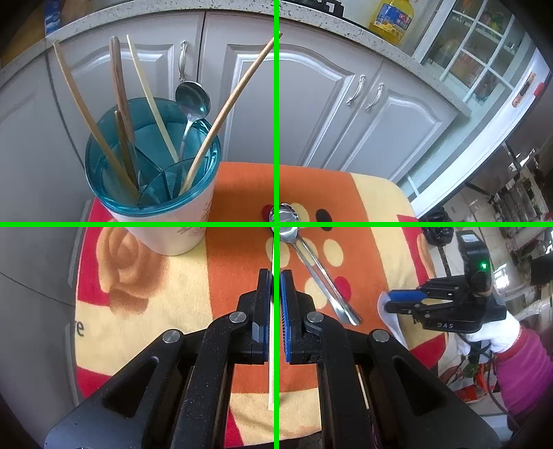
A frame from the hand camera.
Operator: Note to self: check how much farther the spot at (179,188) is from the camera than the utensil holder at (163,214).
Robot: 67 millimetres
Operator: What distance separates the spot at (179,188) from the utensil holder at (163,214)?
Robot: 77 millimetres
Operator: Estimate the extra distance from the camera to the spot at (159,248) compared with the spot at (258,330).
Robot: 132 millimetres
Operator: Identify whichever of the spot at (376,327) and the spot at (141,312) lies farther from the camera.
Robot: the spot at (376,327)
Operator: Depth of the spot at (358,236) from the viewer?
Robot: 315 millimetres
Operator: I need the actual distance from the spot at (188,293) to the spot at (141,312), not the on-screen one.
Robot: 63 millimetres
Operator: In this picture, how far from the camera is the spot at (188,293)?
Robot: 218 millimetres
